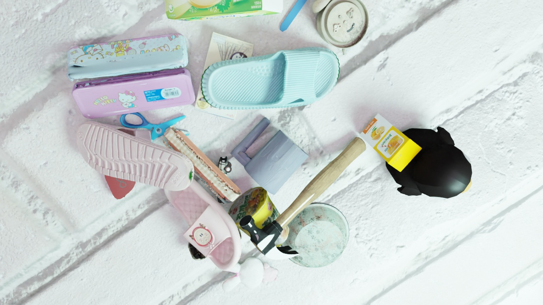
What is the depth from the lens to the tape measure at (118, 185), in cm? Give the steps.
Edges: (104, 177), (135, 183)
True size parallel to the image plane ≈ 6.3 cm
Size in pixels = √((135 - 104)² + (183 - 177)²) = 32 px
Focal length ≈ 390 px
Depth = focal length × true size / size in pixels = 390 × 6.3 / 32 = 76.8 cm
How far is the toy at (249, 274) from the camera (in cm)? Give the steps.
Edges: (223, 281), (277, 273)
True size parallel to the image plane ≈ 12.1 cm
Size in pixels = √((277 - 223)² + (281 - 273)²) = 55 px
Depth = focal length × true size / size in pixels = 390 × 12.1 / 55 = 85.8 cm
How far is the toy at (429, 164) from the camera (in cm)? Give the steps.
Edges: (386, 165), (471, 165)
True size parallel to the image plane ≈ 16.6 cm
Size in pixels = 471 - 386 = 85 px
Depth = focal length × true size / size in pixels = 390 × 16.6 / 85 = 76.2 cm
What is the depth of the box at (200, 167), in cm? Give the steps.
Edges: (166, 129), (235, 199)
True size parallel to the image plane ≈ 18.6 cm
Size in pixels = √((235 - 166)² + (199 - 129)²) = 98 px
Depth = focal length × true size / size in pixels = 390 × 18.6 / 98 = 74.0 cm
